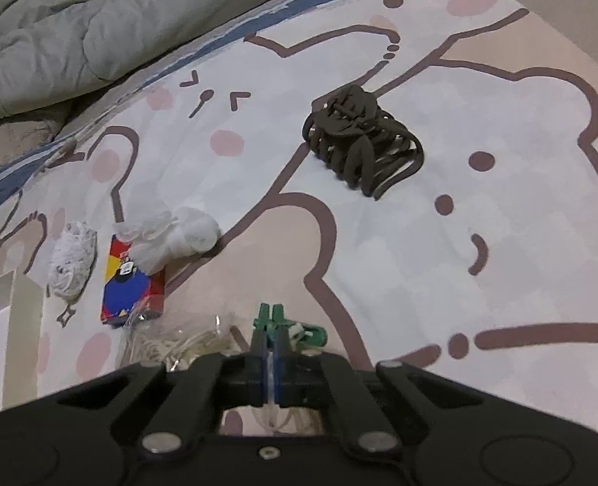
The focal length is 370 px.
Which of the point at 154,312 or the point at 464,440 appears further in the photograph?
the point at 154,312

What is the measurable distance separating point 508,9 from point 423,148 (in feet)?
0.694

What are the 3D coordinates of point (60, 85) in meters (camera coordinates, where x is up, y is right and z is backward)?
(0.276, -0.405, -0.495)

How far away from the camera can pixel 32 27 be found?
1.569ft

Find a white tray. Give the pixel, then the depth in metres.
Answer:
(22,313), 0.312 metres

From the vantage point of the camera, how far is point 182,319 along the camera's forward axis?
0.262m

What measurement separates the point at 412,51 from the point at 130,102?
1.078ft

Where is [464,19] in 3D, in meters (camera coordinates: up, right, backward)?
(0.230, 0.175, -0.301)

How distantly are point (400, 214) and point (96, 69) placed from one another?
1.851 feet

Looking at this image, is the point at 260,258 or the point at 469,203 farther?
the point at 260,258

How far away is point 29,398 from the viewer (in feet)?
0.899

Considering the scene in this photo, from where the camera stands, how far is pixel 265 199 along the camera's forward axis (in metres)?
0.288

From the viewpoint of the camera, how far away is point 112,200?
14.26 inches

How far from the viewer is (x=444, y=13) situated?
31.5cm

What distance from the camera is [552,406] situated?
147mm

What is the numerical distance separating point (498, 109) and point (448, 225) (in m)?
0.114

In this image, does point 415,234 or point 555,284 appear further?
point 415,234

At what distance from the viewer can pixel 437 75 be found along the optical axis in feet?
0.936

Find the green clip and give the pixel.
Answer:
(271, 321)
